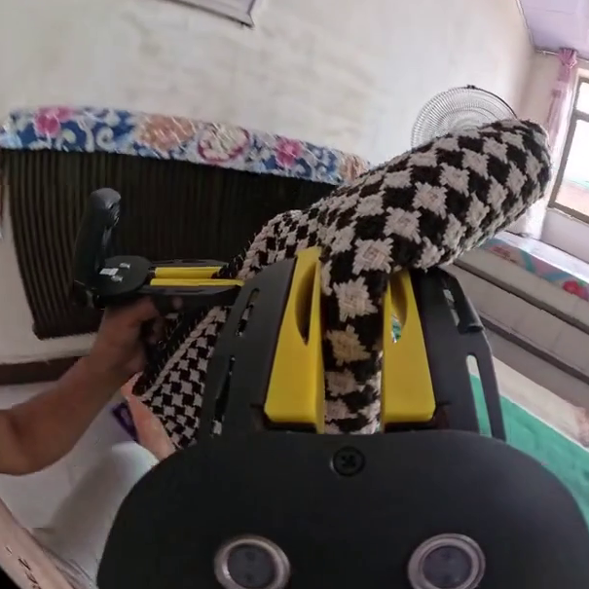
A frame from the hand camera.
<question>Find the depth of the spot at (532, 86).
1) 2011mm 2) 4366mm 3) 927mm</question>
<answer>1</answer>
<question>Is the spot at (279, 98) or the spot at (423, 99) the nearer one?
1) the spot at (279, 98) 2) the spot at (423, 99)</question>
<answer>1</answer>
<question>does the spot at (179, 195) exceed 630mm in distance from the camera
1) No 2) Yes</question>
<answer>2</answer>
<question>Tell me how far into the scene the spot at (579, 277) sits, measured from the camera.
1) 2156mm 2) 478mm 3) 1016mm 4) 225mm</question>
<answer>3</answer>
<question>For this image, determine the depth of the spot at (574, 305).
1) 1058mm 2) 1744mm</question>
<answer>1</answer>
